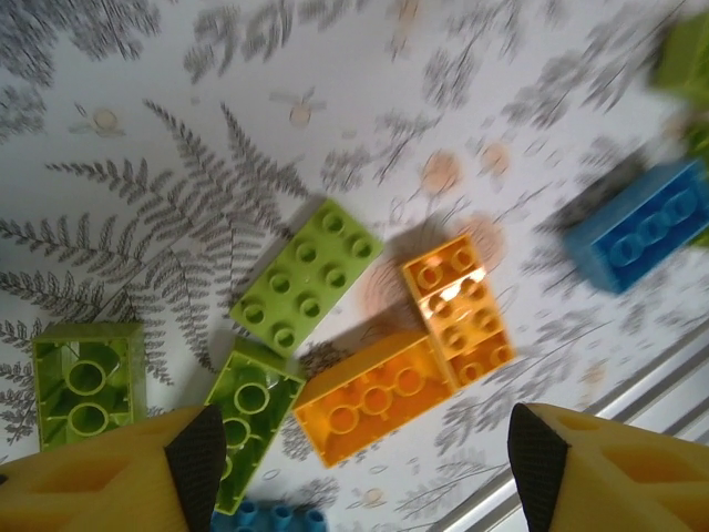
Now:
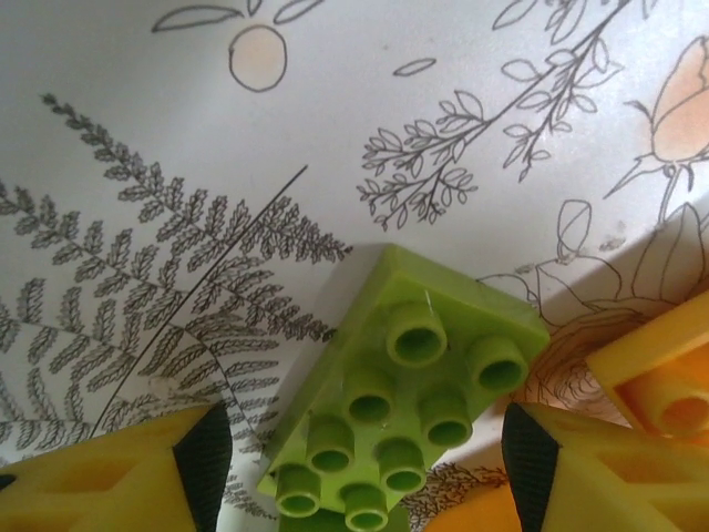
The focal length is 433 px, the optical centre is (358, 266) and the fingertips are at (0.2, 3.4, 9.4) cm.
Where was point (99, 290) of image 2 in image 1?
[196, 185]
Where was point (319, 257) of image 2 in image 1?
[297, 195]
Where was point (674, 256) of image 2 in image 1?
[433, 234]
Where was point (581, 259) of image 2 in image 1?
[398, 227]
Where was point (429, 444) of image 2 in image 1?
[327, 289]
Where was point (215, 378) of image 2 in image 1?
[226, 249]
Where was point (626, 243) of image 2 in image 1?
[415, 223]
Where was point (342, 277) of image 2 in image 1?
[303, 208]
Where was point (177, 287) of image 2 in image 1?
[232, 193]
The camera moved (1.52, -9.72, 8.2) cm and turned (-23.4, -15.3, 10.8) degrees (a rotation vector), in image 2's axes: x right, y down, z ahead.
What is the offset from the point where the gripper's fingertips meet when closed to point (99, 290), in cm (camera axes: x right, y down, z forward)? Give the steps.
Same point in image 1: (196, 185)
Lens distortion: small
Corrected for the turn = (196, 185) rotated by (23.4, 15.3, -10.8) degrees = (273, 15)
Disparity in y = 15 - 290 = -275 px
Pixels from centre = 15 - 266 = -251 px
Depth = (focal length * move down - pixels from centre * move ahead) / disparity = (433 * (-9.72) - (-251) * 8.2) / (-275) = (-4208.76 - (-2058.2)) / (-275) = -2150.56 / (-275) = 7.8 cm
Right of the camera = (x - centre x) * depth / focal length = (99 - 358) * 7.8 / 433 = -4.7 cm
Down from the camera = (y - centre y) * depth / focal length = (290 - 266) * 7.8 / 433 = 0.4 cm
Offset = (right, down, depth) - fingertips = (-4.7, 0.4, 7.8) - (0.2, 3.4, 9.4) = (-4.9, -3.0, -1.6) cm
If I closed now, would that point be between the fingertips? no
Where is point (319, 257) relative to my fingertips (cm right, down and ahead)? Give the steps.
Same point in image 1: (297, 195)
Lens distortion: small
Corrected for the turn = (297, 195) rotated by (23.4, 15.3, -10.8) degrees = (381, -7)
Disparity in y = -7 - 257 = -264 px
Pixels from centre = -7 - 266 = -273 px
Depth = (focal length * move down - pixels from centre * move ahead) / disparity = (433 * (-9.72) - (-273) * 8.2) / (-264) = (-4208.76 - (-2238.6)) / (-264) = -1970.16 / (-264) = 7.5 cm
Right of the camera = (x - centre x) * depth / focal length = (319 - 358) * 7.5 / 433 = -0.7 cm
Down from the camera = (y - centre y) * depth / focal length = (257 - 266) * 7.5 / 433 = -0.2 cm
Offset = (right, down, depth) - fingertips = (-0.7, -0.2, 7.5) - (0.2, 3.4, 9.4) = (-0.9, -3.6, -1.9) cm
If I closed now, would that point be between the fingertips? no
